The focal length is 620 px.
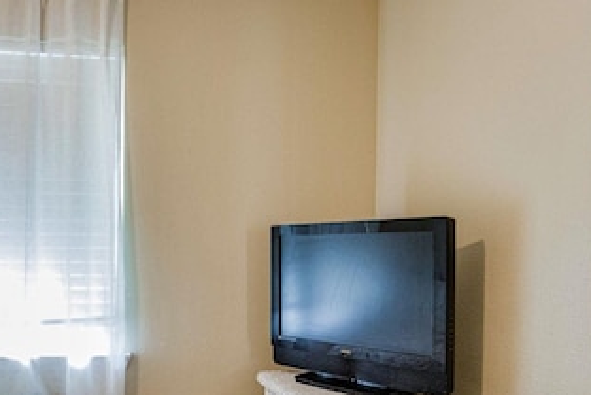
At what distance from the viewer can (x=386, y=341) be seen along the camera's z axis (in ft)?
7.23

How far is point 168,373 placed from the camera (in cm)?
269

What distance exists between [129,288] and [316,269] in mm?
822

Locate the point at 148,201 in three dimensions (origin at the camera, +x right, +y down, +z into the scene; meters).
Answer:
(-0.66, 0.02, 2.71)

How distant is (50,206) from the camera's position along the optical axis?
98.2 inches

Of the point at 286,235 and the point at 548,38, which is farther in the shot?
the point at 286,235

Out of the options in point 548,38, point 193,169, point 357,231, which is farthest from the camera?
point 193,169

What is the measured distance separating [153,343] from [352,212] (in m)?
1.11

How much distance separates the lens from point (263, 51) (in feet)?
9.60

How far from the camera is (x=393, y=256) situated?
221 cm

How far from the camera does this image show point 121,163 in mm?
2605

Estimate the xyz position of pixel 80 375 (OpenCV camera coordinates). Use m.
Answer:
(-0.92, 0.76, 2.49)

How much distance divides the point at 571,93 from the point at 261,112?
53.9 inches

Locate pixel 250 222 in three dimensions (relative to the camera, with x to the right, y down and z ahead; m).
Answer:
(-0.22, 0.12, 2.86)

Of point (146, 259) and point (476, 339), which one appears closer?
point (476, 339)

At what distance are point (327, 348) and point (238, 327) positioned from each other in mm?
553

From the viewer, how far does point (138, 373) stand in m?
2.65

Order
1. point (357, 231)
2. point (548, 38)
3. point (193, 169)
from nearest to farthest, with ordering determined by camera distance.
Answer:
point (548, 38), point (357, 231), point (193, 169)

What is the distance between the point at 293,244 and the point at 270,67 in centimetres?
86

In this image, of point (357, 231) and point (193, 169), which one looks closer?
point (357, 231)

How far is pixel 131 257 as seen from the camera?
2.65m

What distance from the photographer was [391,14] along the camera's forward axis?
3.01 m

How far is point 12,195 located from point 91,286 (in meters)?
0.51
